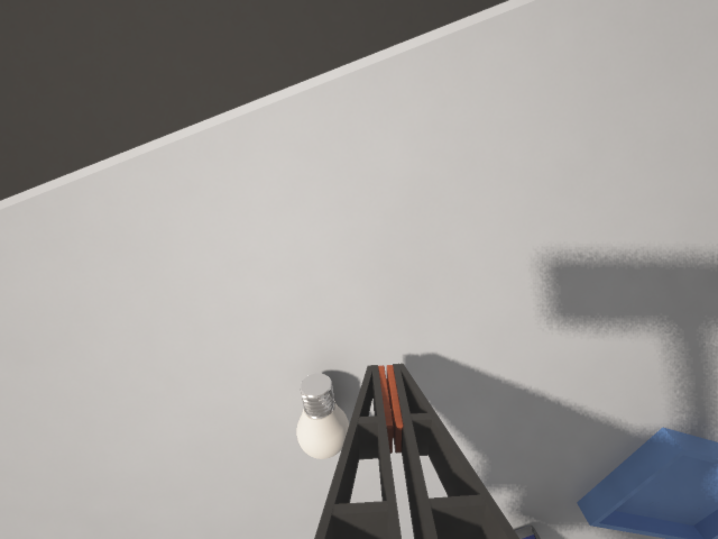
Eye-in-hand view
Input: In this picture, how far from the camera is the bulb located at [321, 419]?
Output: 13.4 centimetres.
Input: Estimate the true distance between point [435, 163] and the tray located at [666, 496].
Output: 23.8 centimetres.
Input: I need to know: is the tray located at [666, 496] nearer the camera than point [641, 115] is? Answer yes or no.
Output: No.
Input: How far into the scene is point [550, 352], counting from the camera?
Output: 14.8 centimetres.
